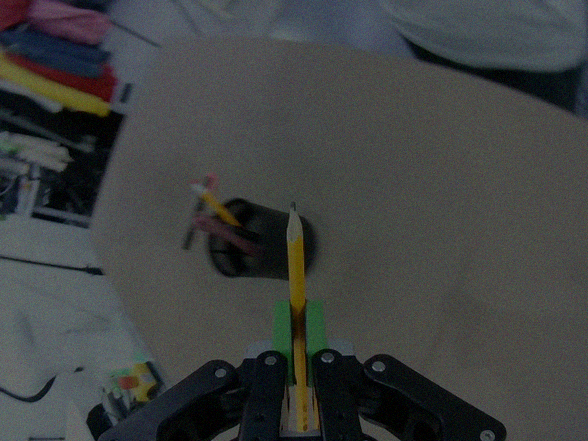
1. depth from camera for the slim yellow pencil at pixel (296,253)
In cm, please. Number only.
14.5
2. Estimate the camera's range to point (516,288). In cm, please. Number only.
25.6
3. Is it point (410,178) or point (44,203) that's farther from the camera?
point (44,203)
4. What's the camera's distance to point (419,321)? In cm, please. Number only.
30.9
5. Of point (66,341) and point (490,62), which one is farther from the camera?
point (66,341)
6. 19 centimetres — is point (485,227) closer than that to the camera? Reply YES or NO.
NO
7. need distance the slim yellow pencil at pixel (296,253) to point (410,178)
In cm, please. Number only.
23.4
